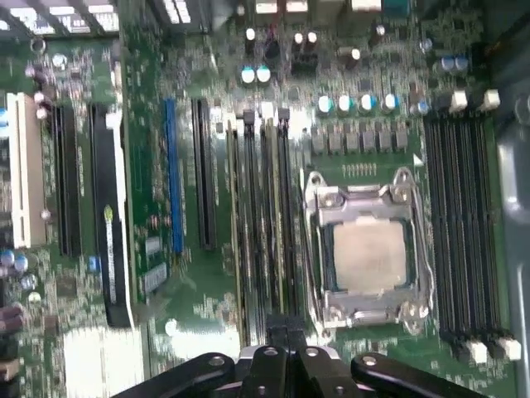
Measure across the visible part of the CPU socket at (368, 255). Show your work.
Real size ≈ 8.4 cm
Edge pixels: (365, 186), (371, 324)
Apparent size = sqrt((371 - 365)^2 + (324 - 186)^2) = 138 px
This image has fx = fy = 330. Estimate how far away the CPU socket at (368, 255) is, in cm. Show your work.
Distance = focal length * real size / apparent size = 330 * 8.4 / 138 = 20.1 cm
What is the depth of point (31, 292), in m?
0.194
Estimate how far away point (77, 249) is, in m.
0.193
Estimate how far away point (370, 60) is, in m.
0.207
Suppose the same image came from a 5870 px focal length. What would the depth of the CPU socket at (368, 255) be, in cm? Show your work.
Distance = focal length * real size / apparent size = 5870 * 8.4 / 138 = 357.3 cm
